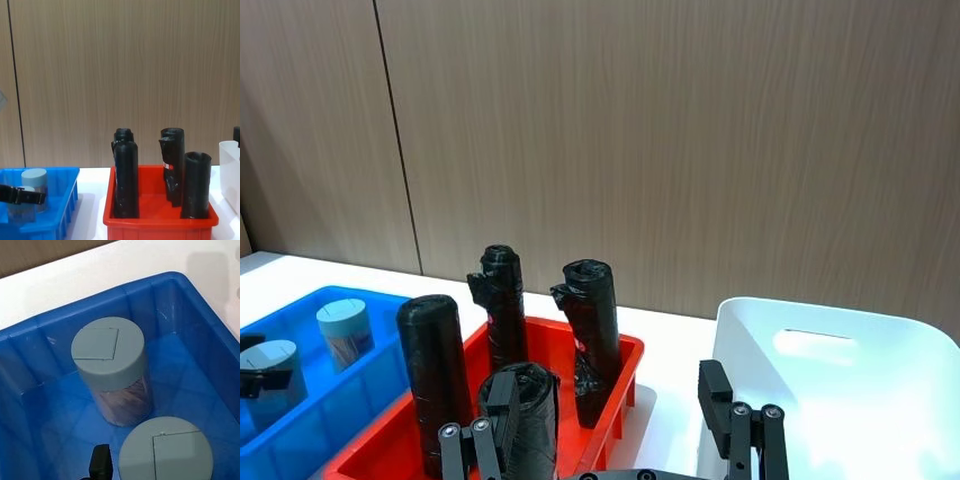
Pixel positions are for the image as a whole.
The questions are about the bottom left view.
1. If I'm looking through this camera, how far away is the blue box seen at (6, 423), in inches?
Approx. 9.0in
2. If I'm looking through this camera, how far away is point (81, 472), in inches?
Approx. 9.9in
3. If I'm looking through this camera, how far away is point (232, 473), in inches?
Approx. 9.1in
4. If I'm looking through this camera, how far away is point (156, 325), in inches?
Approx. 11.8in
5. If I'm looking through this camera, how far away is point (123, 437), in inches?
Approx. 10.3in
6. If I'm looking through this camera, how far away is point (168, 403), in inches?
Approx. 10.8in
